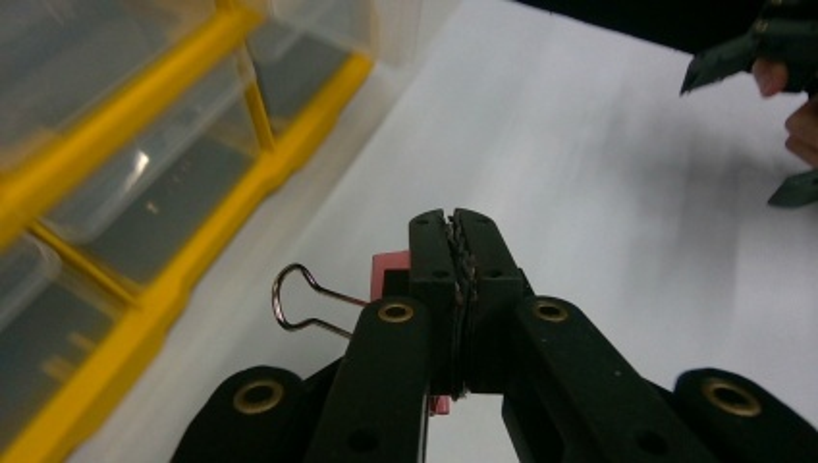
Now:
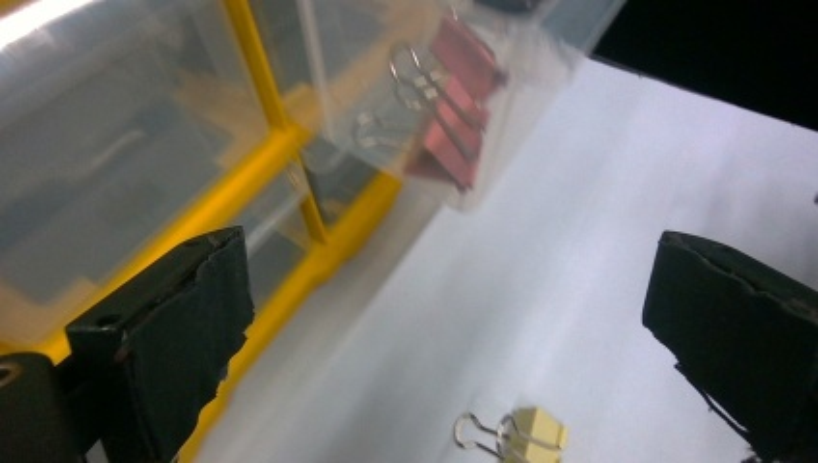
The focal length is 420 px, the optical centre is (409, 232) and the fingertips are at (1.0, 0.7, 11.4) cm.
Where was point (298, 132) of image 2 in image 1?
[245, 14]
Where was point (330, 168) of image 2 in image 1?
[276, 60]
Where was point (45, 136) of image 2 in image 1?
out of view
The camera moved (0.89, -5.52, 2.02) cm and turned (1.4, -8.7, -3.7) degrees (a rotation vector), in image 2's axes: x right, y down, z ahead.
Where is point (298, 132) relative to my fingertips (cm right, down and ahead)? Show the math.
Same point in image 1: (245, 14)
Lens distortion: small
Corrected for the turn = (245, 14) rotated by (-1.4, 8.7, 3.7) degrees = (329, 28)
Parallax in y = 28 - 132 = -104 px
Pixels from centre = 28 - 232 = -204 px
Depth = (focal length × move down - pixels from centre × move ahead) / parallax = (420 × (-5.52) - (-204) × 2.02) / (-104) = (-2318.4 - (-412.08)) / (-104) = -1906.32 / (-104) = 18.3 cm
Right of the camera = (x - centre x) × depth / focal length = (298 - 409) × 18.3 / 420 = -4.8 cm
Down from the camera = (y - centre y) × depth / focal length = (132 - 232) × 18.3 / 420 = -4.4 cm
Offset = (right, down, depth) - fingertips = (-4.8, -4.4, 18.3) - (1.0, 0.7, 11.4) = (-5.8, -5.1, 6.9) cm
Is that point where the fingertips would close? no
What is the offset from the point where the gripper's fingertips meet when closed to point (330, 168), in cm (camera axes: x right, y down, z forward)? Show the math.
Same point in image 1: (276, 60)
Lens distortion: small
Corrected for the turn = (276, 60) rotated by (-1.4, 8.7, 3.7) degrees = (355, 71)
Parallax in y = 71 - 168 = -97 px
Pixels from centre = 71 - 232 = -161 px
Depth = (focal length × move down - pixels from centre × move ahead) / parallax = (420 × (-5.52) - (-161) × 2.02) / (-97) = (-2318.4 - (-325.22)) / (-97) = -1993.18 / (-97) = 20.5 cm
Right of the camera = (x - centre x) × depth / focal length = (330 - 409) × 20.5 / 420 = -3.9 cm
Down from the camera = (y - centre y) × depth / focal length = (168 - 232) × 20.5 / 420 = -3.1 cm
Offset = (right, down, depth) - fingertips = (-3.9, -3.1, 20.5) - (1.0, 0.7, 11.4) = (-4.9, -3.8, 9.1) cm
Is that point where the fingertips would close? no
